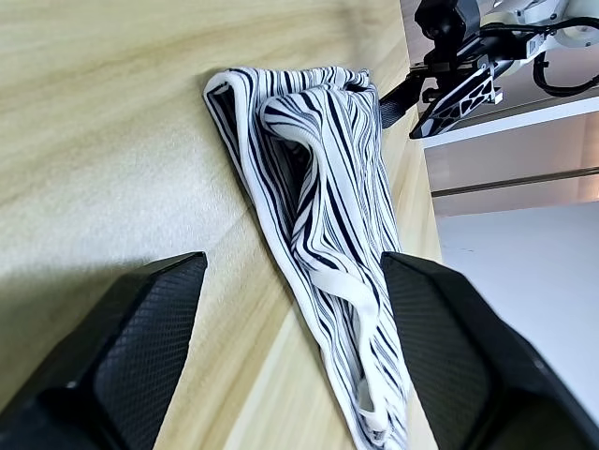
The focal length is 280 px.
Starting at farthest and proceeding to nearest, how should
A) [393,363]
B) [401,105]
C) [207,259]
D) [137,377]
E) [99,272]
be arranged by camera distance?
[401,105]
[393,363]
[207,259]
[99,272]
[137,377]

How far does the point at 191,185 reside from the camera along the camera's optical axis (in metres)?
0.114

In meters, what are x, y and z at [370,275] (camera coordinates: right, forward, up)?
(0.054, 0.214, -0.025)

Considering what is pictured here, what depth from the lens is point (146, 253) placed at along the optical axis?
3.75 inches

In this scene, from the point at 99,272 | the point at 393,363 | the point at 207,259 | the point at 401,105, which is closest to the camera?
the point at 99,272

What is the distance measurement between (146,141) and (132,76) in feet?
0.071

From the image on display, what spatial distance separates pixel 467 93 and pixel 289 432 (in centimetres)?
30.4

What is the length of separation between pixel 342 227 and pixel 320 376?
0.308ft

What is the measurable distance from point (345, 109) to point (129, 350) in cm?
18.1

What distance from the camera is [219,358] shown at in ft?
0.387

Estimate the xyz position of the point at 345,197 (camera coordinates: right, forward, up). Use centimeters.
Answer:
(3.0, 18.0, 2.8)

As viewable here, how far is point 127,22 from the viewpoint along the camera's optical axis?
9.7 cm

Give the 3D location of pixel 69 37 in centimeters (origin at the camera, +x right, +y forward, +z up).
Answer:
(-6.7, 8.2, 6.0)

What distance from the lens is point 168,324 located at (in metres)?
0.077

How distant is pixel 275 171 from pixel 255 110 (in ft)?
0.097

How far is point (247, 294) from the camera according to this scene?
0.439 ft

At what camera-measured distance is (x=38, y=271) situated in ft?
0.233

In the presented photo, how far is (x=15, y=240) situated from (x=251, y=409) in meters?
0.108

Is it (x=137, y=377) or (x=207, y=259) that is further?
(x=207, y=259)

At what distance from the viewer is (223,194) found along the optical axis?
12.7 centimetres

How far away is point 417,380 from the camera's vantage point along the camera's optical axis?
0.078 m

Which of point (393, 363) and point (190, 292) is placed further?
point (393, 363)

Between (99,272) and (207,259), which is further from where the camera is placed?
(207,259)
